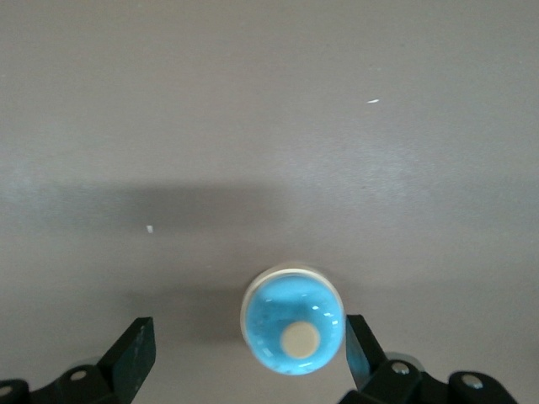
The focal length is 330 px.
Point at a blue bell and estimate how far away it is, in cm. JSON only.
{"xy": [292, 320], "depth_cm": 17.9}
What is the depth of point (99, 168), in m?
0.213
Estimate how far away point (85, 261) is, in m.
0.215
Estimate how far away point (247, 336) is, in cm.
18.9
